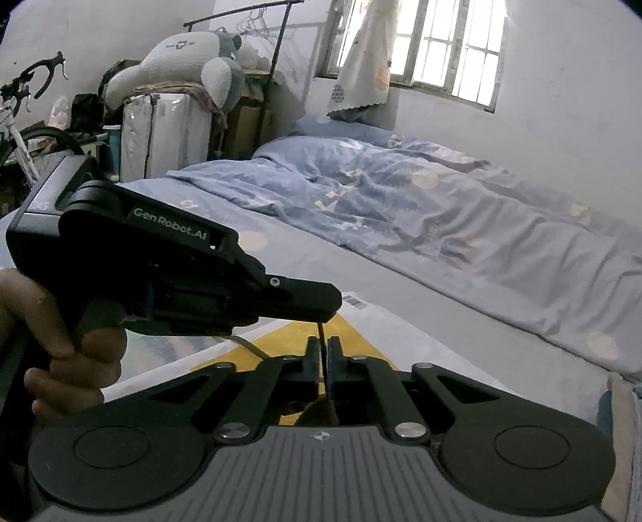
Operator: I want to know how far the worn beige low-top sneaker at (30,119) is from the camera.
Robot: I don't see any worn beige low-top sneaker in this image.
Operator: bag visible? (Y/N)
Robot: Y
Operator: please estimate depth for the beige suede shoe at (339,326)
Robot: There isn't a beige suede shoe in this view.
